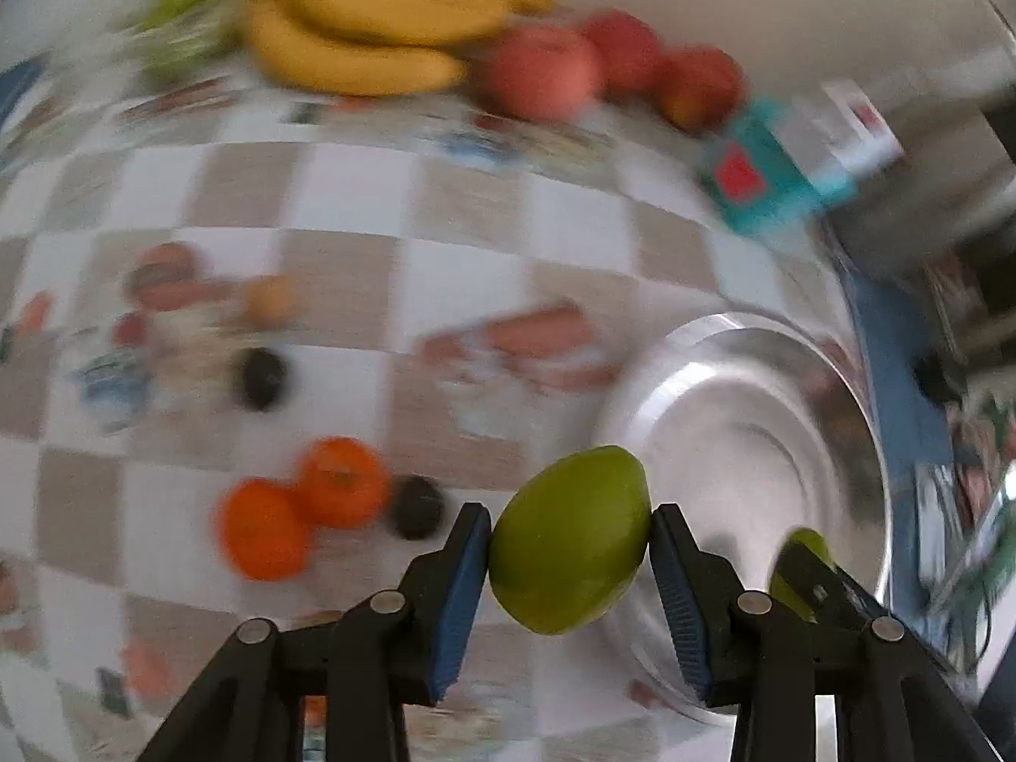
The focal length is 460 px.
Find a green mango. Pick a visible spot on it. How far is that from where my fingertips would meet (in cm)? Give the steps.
Where the fingertips would meet: at (563, 512), depth ~ 13.1 cm
Green mango: at (566, 544), depth ~ 10.4 cm
Forward = object depth - fingertip depth = 10.4 - 13.1 = -2.7 cm
Right of the fingertips ~ 0.1 cm
Down from the fingertips ~ 0.0 cm
Total distance = sqrt(forward**2 + right**2 + down**2) = sqrt((-2.7)**2 + 0.1**2 + 0.0**2) = 2.7 cm
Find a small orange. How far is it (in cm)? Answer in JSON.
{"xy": [265, 533], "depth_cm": 13.7}
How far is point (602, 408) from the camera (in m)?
0.238
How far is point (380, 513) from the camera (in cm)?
18.5
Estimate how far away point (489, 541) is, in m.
0.115
